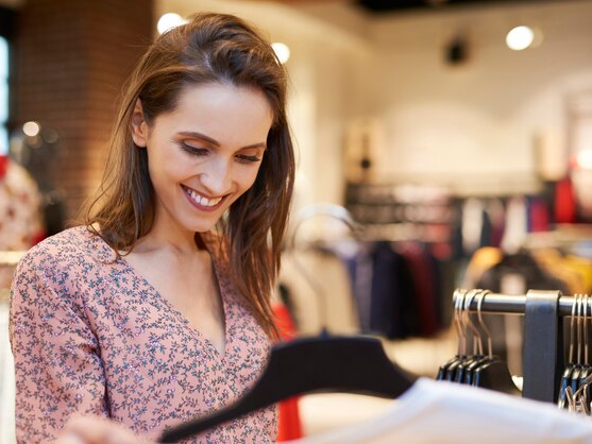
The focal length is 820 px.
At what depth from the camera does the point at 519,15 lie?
8007 mm

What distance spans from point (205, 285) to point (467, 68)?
23.6 feet

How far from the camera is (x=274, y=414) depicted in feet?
4.88

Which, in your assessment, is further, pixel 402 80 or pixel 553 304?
pixel 402 80

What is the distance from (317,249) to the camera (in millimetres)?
6158

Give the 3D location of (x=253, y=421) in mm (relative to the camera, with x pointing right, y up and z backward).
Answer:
(-73, -344, -1421)

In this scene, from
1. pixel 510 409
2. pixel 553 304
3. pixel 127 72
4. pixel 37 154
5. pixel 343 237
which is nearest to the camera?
pixel 510 409

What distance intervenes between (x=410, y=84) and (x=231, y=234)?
23.7ft

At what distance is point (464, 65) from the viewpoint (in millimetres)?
8280

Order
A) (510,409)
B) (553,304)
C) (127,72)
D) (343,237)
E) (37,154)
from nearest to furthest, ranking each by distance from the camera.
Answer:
(510,409)
(553,304)
(37,154)
(127,72)
(343,237)

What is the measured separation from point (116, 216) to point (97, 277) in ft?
0.53

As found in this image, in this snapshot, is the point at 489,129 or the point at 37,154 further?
the point at 489,129

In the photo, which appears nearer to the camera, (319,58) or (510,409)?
(510,409)

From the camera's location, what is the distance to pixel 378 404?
6.04 m

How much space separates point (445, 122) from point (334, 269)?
1885 millimetres

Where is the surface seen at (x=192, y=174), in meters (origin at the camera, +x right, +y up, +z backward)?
(-0.16, 0.08, -1.32)

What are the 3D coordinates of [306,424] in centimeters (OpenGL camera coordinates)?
(7, -136, -552)

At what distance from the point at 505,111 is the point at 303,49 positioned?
2.07 metres

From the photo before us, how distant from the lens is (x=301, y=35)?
312 inches

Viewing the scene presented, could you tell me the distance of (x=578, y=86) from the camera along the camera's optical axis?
7.71 m

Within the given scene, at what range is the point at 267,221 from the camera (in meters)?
1.61

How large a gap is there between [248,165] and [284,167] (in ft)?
0.74

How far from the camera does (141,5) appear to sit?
241 inches
